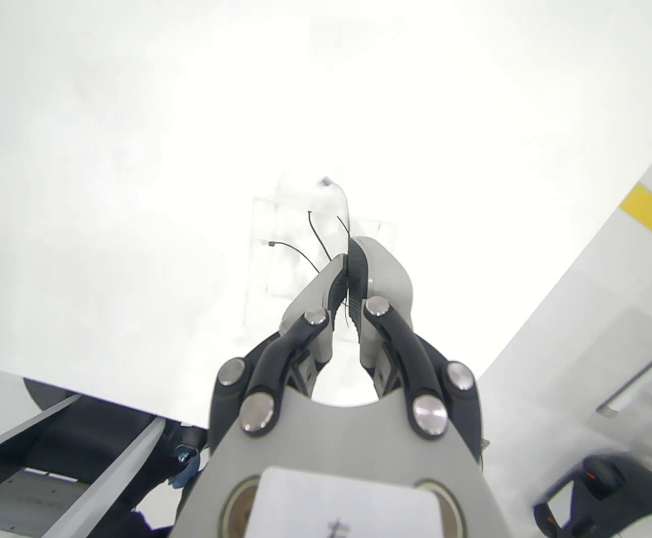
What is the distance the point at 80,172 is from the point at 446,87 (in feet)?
0.885

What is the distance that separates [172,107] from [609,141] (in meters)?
0.323

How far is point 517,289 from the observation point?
0.686 ft

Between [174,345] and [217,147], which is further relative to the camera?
[174,345]

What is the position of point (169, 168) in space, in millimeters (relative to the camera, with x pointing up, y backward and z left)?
(61, -167, 130)

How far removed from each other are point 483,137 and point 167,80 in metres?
0.224

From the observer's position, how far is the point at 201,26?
0.144 metres

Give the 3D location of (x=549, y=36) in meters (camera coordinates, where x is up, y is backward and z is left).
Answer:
(0.145, -0.153, -0.138)

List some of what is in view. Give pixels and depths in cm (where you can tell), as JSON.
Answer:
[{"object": "white label", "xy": [346, 502], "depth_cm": 4.3}, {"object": "clear sheet", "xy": [274, 254]}, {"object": "table", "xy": [153, 152], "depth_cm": 16.3}]

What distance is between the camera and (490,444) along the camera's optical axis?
1.234 m

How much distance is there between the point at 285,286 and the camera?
0.653ft

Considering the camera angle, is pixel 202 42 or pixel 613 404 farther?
pixel 613 404

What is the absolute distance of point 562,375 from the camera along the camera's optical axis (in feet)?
3.651

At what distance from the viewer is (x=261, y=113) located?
15.9 centimetres

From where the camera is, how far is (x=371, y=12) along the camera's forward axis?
0.145 m

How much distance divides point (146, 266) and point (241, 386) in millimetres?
182

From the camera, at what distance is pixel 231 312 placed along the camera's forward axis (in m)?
0.204

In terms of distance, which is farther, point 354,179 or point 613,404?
point 613,404
